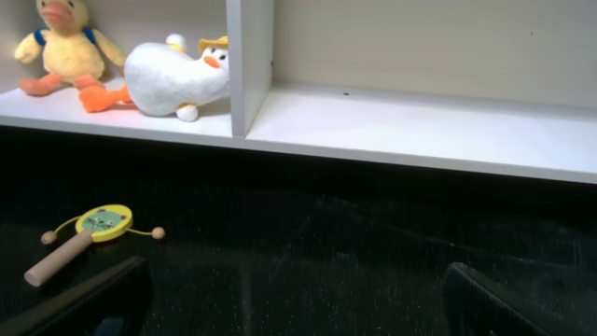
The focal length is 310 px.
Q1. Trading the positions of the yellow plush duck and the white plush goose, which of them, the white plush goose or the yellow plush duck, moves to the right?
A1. The yellow plush duck

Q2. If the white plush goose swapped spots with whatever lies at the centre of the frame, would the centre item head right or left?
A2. Left

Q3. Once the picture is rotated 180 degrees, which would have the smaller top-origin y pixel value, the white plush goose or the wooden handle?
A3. The wooden handle

